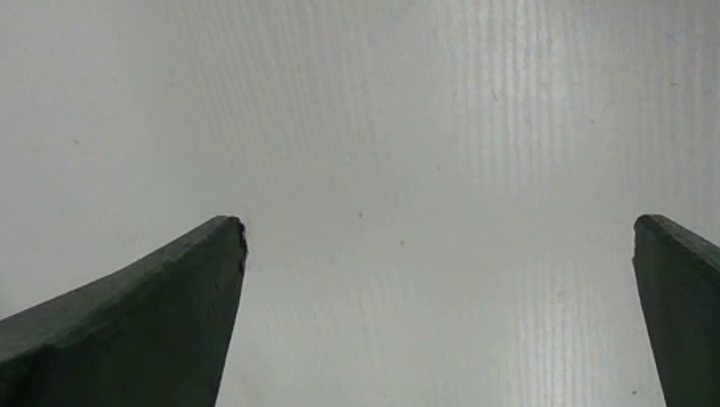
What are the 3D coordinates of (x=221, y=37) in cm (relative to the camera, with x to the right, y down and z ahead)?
(-5.4, -6.6, 27.8)

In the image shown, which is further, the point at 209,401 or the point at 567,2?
the point at 567,2

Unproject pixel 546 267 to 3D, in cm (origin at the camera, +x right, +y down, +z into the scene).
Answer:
(7.0, 2.4, 25.4)

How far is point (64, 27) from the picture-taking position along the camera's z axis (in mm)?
324

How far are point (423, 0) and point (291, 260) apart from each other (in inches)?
5.92

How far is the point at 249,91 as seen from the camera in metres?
0.285

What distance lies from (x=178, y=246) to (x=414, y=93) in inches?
5.32

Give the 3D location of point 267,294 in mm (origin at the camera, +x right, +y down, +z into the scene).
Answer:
(-44, 44, 351)

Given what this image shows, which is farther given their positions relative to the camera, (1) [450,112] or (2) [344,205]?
(2) [344,205]

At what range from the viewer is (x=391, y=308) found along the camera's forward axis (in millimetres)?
311

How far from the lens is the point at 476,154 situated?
9.61 inches

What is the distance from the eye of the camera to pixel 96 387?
0.094m

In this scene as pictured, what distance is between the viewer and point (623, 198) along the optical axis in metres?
0.223

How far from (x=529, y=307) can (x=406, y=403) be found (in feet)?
0.332

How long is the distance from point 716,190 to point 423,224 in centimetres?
11.1

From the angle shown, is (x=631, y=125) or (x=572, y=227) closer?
(x=631, y=125)

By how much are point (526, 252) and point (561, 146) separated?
0.050 meters

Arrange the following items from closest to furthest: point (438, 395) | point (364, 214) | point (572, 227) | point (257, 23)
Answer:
point (572, 227), point (257, 23), point (364, 214), point (438, 395)

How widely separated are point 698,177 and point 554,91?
5.3cm

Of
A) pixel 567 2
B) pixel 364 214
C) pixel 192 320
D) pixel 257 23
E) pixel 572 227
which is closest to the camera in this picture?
pixel 192 320

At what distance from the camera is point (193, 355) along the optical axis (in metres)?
0.126

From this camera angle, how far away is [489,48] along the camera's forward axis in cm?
22.0

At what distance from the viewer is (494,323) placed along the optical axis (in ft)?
0.930
